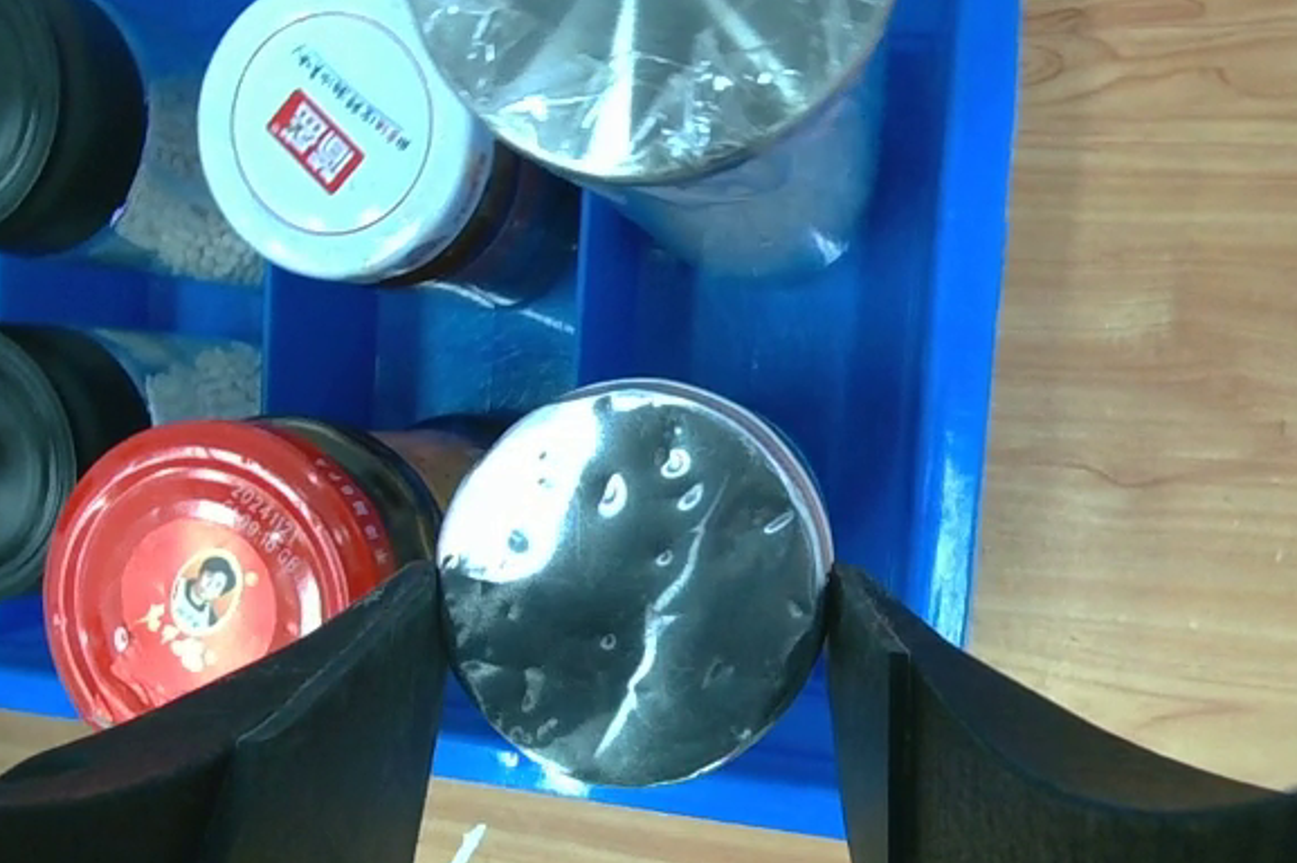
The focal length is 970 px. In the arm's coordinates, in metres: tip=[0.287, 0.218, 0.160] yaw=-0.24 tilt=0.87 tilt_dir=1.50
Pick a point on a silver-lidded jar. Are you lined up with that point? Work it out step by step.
Silver-lidded jar: pixel (635, 531)
Where the gripper would land, going straight down: (637, 595)
Error right in the picture ≈ 0.003 m
Error up in the picture ≈ 0.011 m
Picture right, in the arm's axes = (cos(yaw), sin(yaw)) = (cos(-0.24), sin(-0.24)) = (0.971, -0.238)
Picture up, in the arm's axes = (-sin(yaw), cos(yaw)) = (0.238, 0.971)
Move = error right · picture right + error up · picture up = 0.003 · (0.971, -0.238) + 0.011 · (0.238, 0.971) = (0.006, 0.010) m
Target = tip + move = (0.287, 0.218) + (0.006, 0.010) = (0.293, 0.228) m
Length of the move = √(0.006² + 0.010²) = 0.012 m
Lined up (within 0.02 m)? 0.012 < 0.02, so yes
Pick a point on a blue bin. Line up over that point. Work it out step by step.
Blue bin: pixel (848, 351)
Where the gripper would land, going straight down: (637, 595)
Error right in the picture ≈ 0.026 m
Error up in the picture ≈ 0.052 m
Picture right, in the arm's axes = (cos(yaw), sin(yaw)) = (cos(-0.24), sin(-0.24)) = (0.971, -0.238)
Picture up, in the arm's axes = (-sin(yaw), cos(yaw)) = (0.238, 0.971)
Move = error right · picture right + error up · picture up = 0.026 · (0.971, -0.238) + 0.052 · (0.238, 0.971) = (0.038, 0.044) m
Target = tip + move = (0.287, 0.218) + (0.038, 0.044) = (0.325, 0.262) m
Length of the move = √(0.038² + 0.044²) = 0.058 m
Lined up before the move (within 0.02 m)? 0.058 ≥ 0.02, so no
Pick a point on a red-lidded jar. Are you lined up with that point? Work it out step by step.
Red-lidded jar: pixel (239, 524)
Where the gripper would land, going straight down: (637, 595)
Error right in the picture ≈ -0.068 m
Error up in the picture ≈ 0.010 m
Picture right, in the arm's axes = (cos(yaw), sin(yaw)) = (cos(-0.24), sin(-0.24)) = (0.971, -0.238)
Picture up, in the arm's axes = (-sin(yaw), cos(yaw)) = (0.238, 0.971)
Move = error right · picture right + error up · picture up = -0.068 · (0.971, -0.238) + 0.010 · (0.238, 0.971) = (-0.064, 0.026) m
Target = tip + move = (0.287, 0.218) + (-0.064, 0.026) = (0.223, 0.244) m
Length of the move = √((-0.064)² + 0.026²) = 0.069 m
Lined up (within 0.02 m)? 0.069 ≥ 0.02, so no
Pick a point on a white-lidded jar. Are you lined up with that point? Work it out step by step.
White-lidded jar: pixel (372, 187)
Where the gripper would land, going straight down: (637, 595)
Error right in the picture ≈ -0.065 m
Error up in the picture ≈ 0.076 m
Picture right, in the arm's axes = (cos(yaw), sin(yaw)) = (cos(-0.24), sin(-0.24)) = (0.971, -0.238)
Picture up, in the arm's axes = (-sin(yaw), cos(yaw)) = (0.238, 0.971)
Move = error right · picture right + error up · picture up = -0.065 · (0.971, -0.238) + 0.076 · (0.238, 0.971) = (-0.045, 0.089) m
Target = tip + move = (0.287, 0.218) + (-0.045, 0.089) = (0.242, 0.307) m
Length of the move = √((-0.045)² + 0.089²) = 0.100 m
Lined up (within 0.02 m)? 0.100 ≥ 0.02, so no
